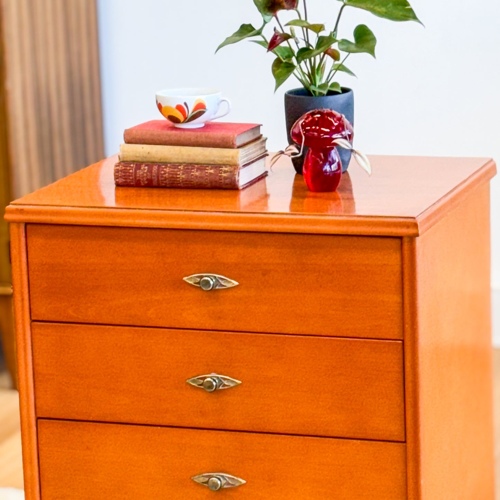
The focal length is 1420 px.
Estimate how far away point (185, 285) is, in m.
2.044
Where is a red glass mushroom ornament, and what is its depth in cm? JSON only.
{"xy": [324, 147], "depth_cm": 208.7}
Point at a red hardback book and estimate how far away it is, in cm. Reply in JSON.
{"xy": [188, 174], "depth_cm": 213.9}
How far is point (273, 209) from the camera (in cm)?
201.1
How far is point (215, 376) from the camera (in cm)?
205.5
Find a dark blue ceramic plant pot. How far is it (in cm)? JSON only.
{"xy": [311, 103], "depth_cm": 219.5}
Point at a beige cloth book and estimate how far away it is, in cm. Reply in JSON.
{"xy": [192, 154], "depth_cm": 214.1}
